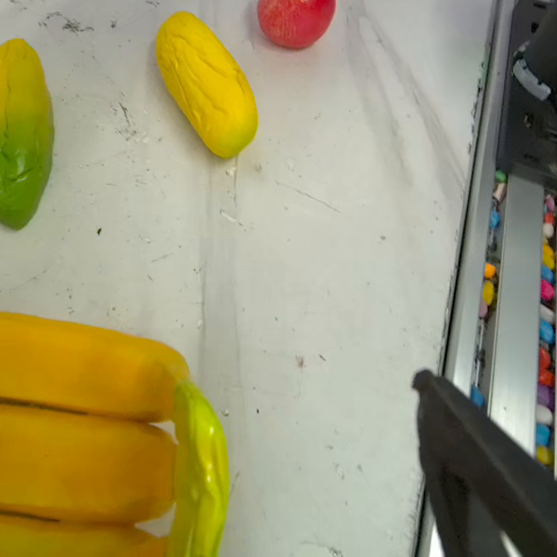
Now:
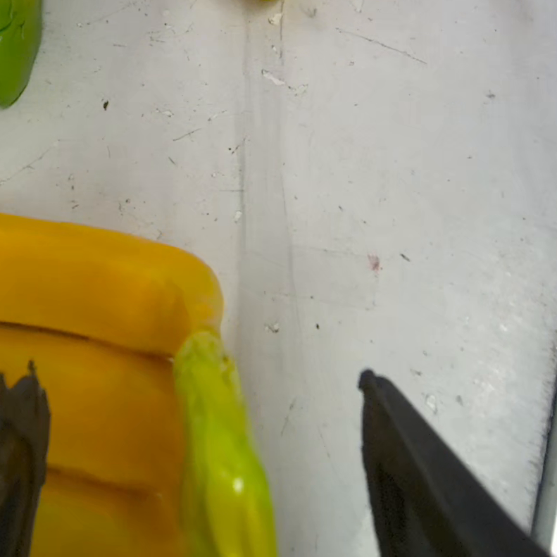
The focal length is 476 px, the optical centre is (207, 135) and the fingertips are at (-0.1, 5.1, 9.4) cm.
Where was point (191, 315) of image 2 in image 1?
[176, 378]
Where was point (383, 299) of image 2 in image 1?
[306, 390]
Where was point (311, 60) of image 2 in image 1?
[256, 204]
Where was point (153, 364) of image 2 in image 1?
[141, 426]
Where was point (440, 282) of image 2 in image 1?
[347, 377]
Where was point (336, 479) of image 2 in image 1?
[270, 533]
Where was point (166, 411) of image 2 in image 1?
[153, 460]
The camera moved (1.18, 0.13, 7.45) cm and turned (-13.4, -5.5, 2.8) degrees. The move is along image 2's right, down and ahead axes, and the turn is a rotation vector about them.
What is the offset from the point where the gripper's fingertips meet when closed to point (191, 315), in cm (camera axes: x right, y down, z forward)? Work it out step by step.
Match in image 1: (176, 378)
Lens distortion: small, but non-square pixels can throw off triangulation
Depth by eye ≈ 12.2 cm
Right of the camera ≈ -0.4 cm
Down from the camera ≈ 4.3 cm
From the fingertips = (right, down, depth) − fingertips = (-0.4, 4.3, 12.2) − (-0.1, 5.1, 9.4) = (-0.3, -0.8, 2.8) cm
Would closing now pinch that exact spot? no
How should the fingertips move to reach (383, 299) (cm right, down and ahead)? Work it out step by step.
Match in image 1: (306, 390)
Lens distortion: small, but non-square pixels can throw off triangulation
Depth by eye ≈ 17.6 cm
Right of the camera ≈ 6.5 cm
Down from the camera ≈ 5.7 cm
From the fingertips = (right, down, depth) − fingertips = (6.5, 5.7, 17.6) − (-0.1, 5.1, 9.4) = (6.6, 0.6, 8.2) cm
Would closing now pinch that exact spot? no
